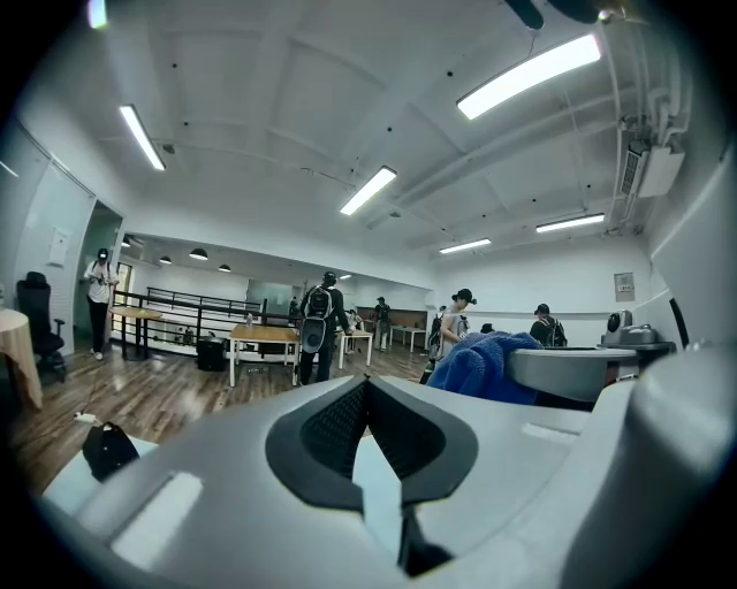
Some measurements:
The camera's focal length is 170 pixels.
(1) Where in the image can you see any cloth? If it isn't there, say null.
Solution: (477, 366)
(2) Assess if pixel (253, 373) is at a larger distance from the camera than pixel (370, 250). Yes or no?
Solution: no
